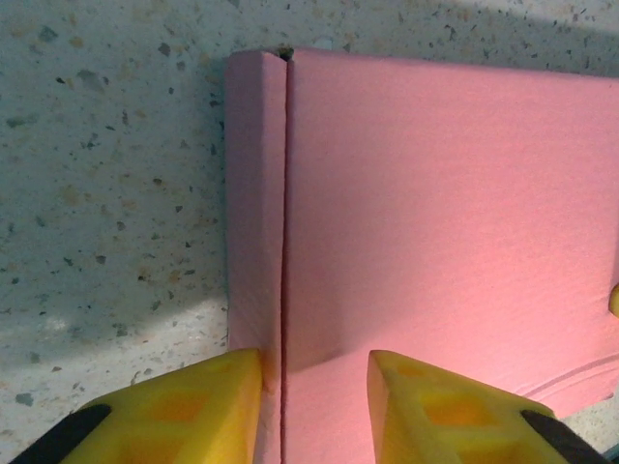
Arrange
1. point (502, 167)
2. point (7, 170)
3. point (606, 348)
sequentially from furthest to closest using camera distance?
point (606, 348) > point (502, 167) > point (7, 170)

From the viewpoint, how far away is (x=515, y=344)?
0.145m

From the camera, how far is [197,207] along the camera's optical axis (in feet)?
0.321

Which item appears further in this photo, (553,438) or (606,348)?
(606,348)

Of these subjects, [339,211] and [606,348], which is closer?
[339,211]

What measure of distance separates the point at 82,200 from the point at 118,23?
0.039 metres

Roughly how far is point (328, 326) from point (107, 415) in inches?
2.13

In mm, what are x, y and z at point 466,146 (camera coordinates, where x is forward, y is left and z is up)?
(106, -44, 24)

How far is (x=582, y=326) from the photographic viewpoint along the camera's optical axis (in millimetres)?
165

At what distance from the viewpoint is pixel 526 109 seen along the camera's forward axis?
0.111 metres

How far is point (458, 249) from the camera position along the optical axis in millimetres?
115

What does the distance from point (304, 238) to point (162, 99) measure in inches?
1.81

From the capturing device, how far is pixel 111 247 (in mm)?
91

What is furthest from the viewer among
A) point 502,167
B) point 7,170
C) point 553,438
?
point 502,167

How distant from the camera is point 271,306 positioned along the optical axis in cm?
9.1

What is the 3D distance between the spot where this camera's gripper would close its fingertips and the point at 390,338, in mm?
29

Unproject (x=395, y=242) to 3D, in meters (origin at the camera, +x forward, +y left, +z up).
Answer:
(0.103, -0.023, -0.003)

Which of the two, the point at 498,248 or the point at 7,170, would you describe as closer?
the point at 7,170

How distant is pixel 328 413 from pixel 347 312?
0.032 meters

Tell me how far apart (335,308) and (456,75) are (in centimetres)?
6.8

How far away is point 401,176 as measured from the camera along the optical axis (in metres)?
0.098

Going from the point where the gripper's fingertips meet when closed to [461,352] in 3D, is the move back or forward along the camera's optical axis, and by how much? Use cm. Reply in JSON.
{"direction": "forward", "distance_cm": 3.6}

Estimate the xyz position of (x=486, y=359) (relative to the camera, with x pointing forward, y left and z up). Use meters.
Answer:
(0.138, -0.065, -0.047)

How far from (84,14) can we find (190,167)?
3.7 cm

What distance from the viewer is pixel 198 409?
0.065m

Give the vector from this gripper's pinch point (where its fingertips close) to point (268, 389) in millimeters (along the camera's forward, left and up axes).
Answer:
(7, 12, -8)

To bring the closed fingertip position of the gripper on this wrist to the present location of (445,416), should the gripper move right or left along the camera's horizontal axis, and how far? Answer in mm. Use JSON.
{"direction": "right", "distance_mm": 24}
